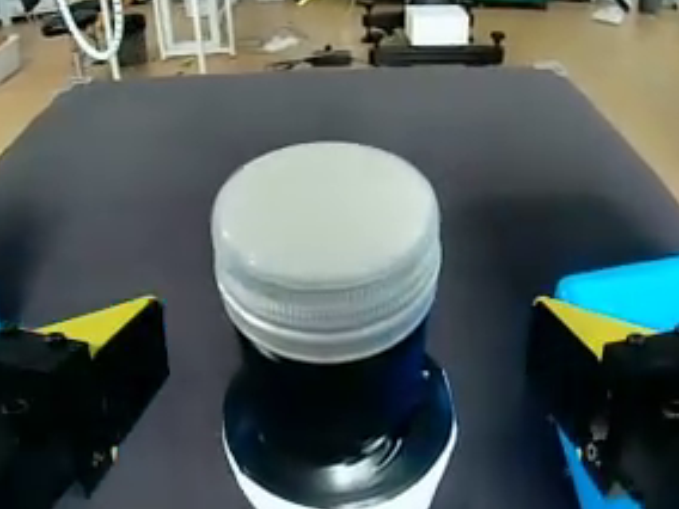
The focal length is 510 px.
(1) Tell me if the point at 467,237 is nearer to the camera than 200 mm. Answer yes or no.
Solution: No
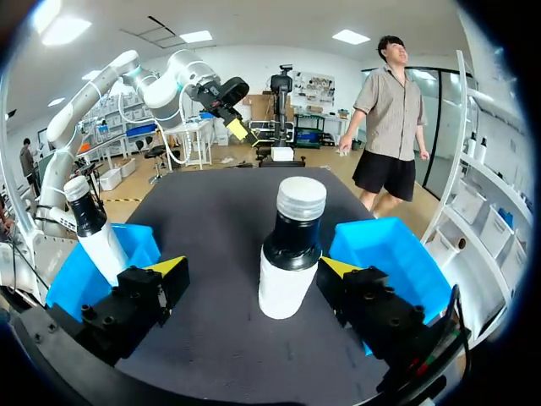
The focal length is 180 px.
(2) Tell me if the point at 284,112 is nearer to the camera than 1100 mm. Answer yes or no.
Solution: No
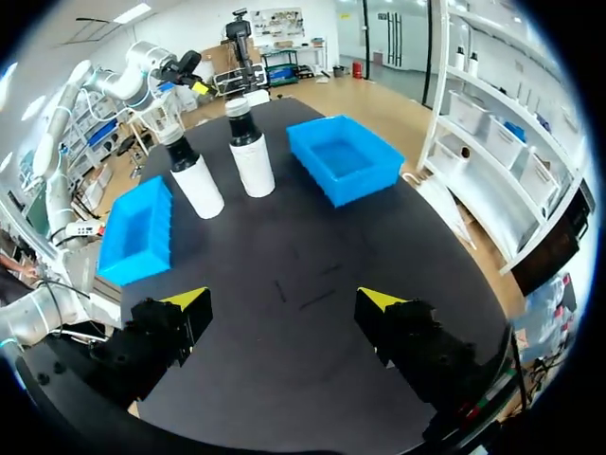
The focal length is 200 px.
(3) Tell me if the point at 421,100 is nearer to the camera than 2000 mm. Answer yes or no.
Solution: No
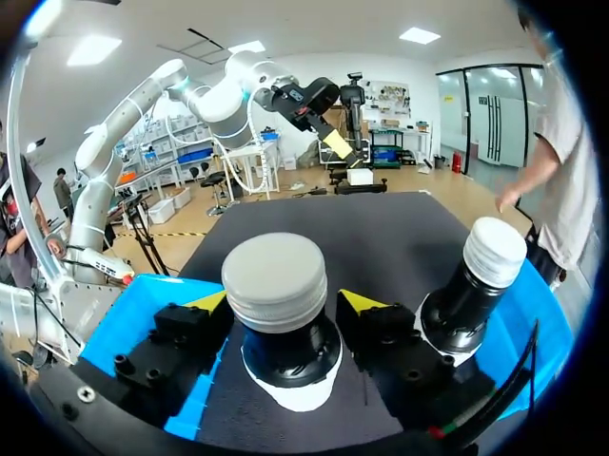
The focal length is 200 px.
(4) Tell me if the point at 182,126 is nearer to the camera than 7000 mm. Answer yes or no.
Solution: Yes
